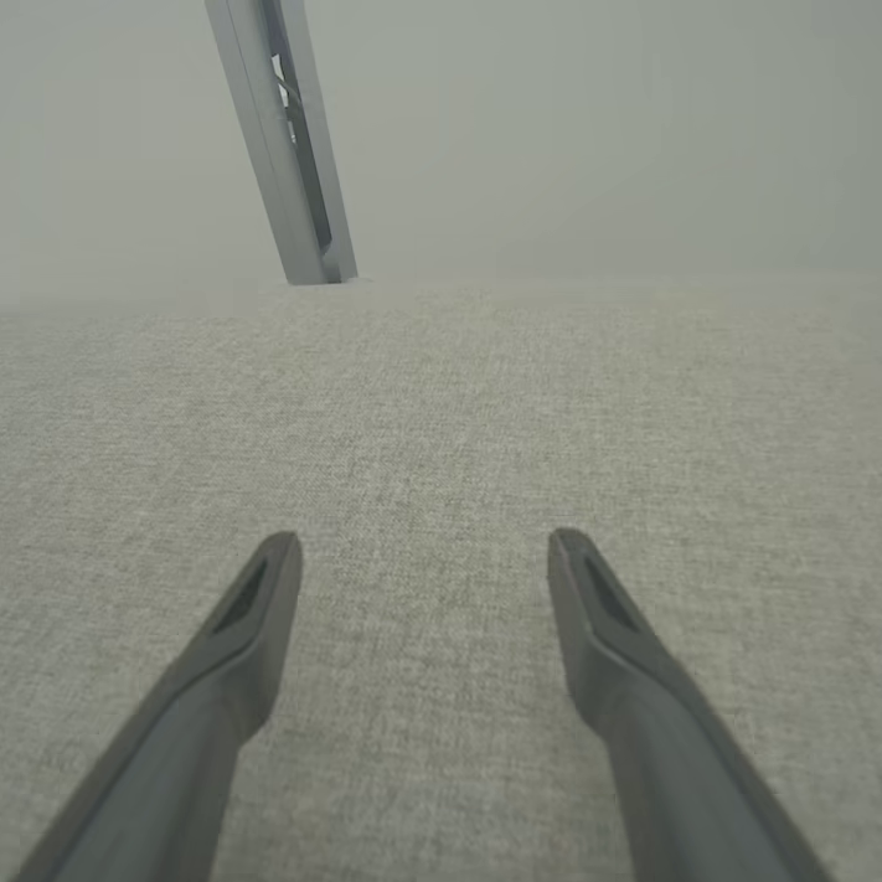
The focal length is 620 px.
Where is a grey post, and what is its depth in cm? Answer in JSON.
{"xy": [287, 138], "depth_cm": 52.9}
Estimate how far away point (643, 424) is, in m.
0.159
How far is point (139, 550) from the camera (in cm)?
14.4
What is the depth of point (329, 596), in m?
0.126
